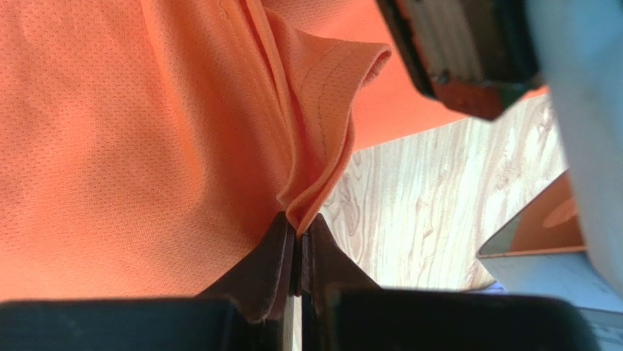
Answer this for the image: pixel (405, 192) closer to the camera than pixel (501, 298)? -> no
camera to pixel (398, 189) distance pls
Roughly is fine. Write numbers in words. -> twenty-seven centimetres
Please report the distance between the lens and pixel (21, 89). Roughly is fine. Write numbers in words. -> twelve centimetres
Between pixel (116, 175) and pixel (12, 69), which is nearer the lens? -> pixel (12, 69)
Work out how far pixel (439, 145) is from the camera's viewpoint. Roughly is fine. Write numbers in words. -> twenty-seven centimetres
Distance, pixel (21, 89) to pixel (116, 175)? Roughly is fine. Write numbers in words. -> four centimetres
